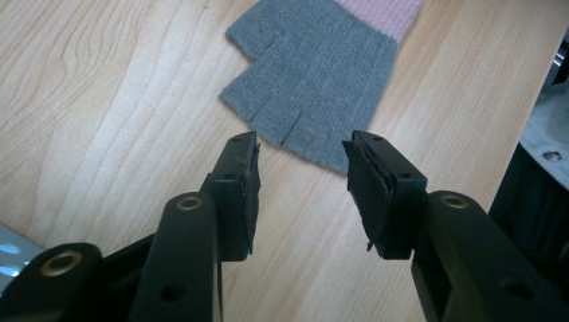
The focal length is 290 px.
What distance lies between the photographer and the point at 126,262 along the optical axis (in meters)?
0.068

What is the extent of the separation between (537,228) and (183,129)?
0.824 feet

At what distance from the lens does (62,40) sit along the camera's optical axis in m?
0.178

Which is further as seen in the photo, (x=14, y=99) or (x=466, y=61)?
(x=466, y=61)

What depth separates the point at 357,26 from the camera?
193 millimetres

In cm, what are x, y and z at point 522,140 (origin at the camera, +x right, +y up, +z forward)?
(17.5, 1.6, 21.3)

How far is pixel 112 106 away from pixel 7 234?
0.084 metres

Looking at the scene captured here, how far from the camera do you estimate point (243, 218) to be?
0.082m

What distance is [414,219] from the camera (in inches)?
3.16

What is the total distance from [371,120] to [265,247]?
10.7 cm

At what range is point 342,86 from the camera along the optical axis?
0.616ft

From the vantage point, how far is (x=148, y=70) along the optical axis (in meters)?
0.181

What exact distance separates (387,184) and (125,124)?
0.158 m

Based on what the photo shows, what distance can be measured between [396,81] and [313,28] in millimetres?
68

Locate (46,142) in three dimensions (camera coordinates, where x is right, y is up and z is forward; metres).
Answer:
(-0.138, 0.011, 0.167)

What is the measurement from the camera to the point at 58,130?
0.169m

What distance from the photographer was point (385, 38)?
0.194 meters

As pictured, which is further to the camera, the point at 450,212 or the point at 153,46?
the point at 153,46

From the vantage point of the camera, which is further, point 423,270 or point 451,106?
point 451,106

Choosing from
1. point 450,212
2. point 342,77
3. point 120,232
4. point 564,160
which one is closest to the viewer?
point 450,212

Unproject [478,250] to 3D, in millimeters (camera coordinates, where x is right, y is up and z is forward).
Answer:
(39, -18, 59)

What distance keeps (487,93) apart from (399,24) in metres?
0.084

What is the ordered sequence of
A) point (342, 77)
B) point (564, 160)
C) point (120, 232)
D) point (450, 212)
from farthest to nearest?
point (564, 160) → point (342, 77) → point (120, 232) → point (450, 212)
